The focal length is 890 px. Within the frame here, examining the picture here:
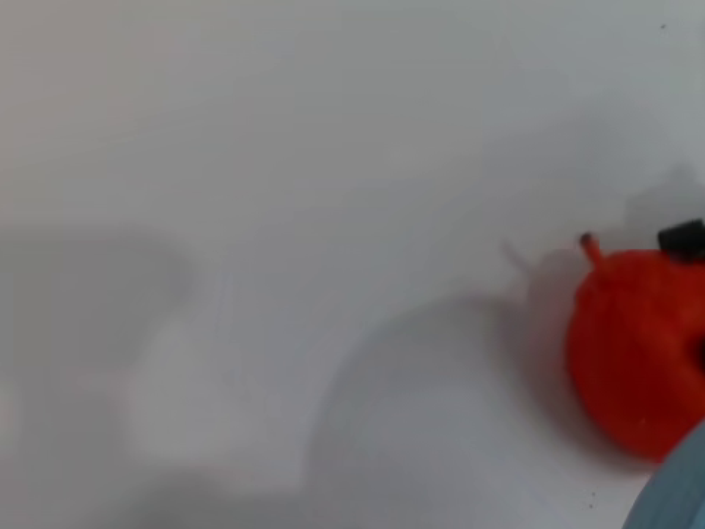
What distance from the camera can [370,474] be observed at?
1.034 ft

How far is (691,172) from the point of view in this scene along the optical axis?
1.322 feet

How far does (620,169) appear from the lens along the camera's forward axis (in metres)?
0.393

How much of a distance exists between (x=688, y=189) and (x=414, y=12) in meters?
0.147

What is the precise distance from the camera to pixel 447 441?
0.327 metres

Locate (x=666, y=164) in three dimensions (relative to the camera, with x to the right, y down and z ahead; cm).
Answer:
(14.2, -4.5, 40.1)

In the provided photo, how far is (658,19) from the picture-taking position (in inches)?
17.15

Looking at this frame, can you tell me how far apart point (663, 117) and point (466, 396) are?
173 mm

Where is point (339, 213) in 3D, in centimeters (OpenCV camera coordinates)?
(-0.5, -2.0, 35.0)

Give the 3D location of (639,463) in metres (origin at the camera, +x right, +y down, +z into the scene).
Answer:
(0.110, 0.077, 0.343)

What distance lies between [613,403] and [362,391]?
9.1 cm

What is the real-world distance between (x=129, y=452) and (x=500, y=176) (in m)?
0.185

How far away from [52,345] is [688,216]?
0.881 ft

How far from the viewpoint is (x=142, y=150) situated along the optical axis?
341 millimetres

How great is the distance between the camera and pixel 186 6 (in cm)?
37.1

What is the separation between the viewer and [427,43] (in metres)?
0.394

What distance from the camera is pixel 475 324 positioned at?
0.347 metres

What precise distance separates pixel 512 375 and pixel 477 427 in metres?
0.026
